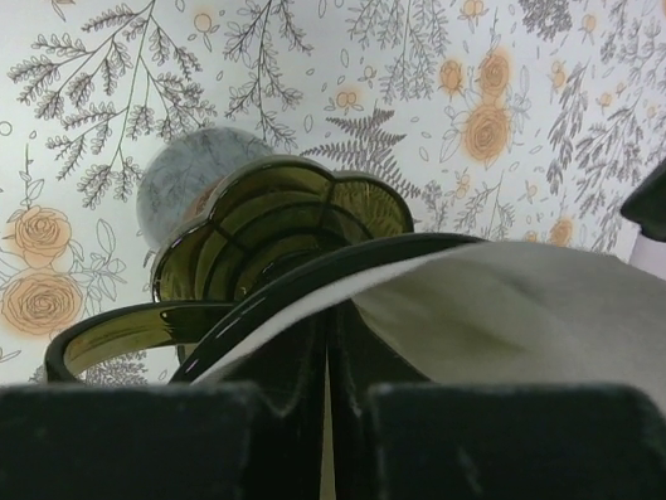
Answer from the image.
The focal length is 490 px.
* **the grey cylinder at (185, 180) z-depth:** 28 centimetres.
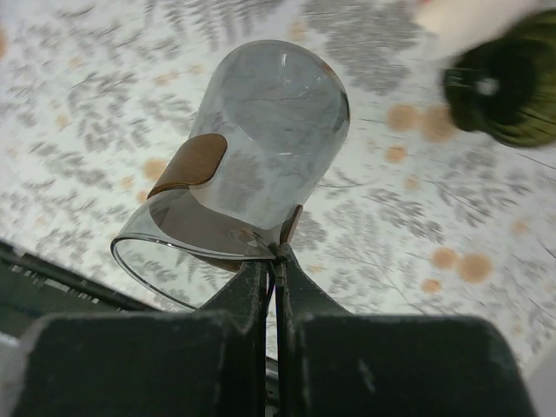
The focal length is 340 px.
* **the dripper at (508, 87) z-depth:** 30 centimetres.
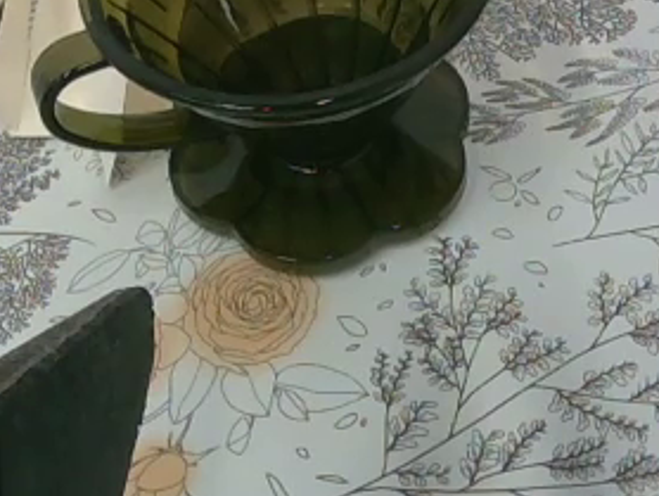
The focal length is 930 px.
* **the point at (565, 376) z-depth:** 25 centimetres.
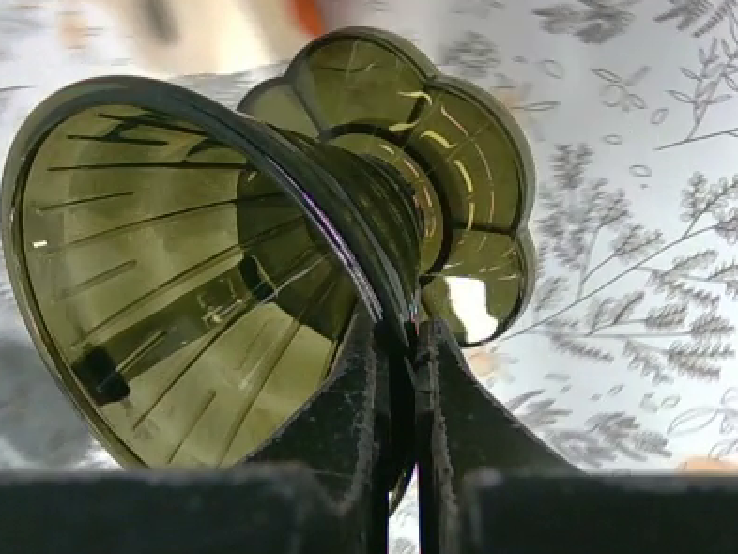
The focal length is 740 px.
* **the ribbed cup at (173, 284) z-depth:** 21 centimetres.
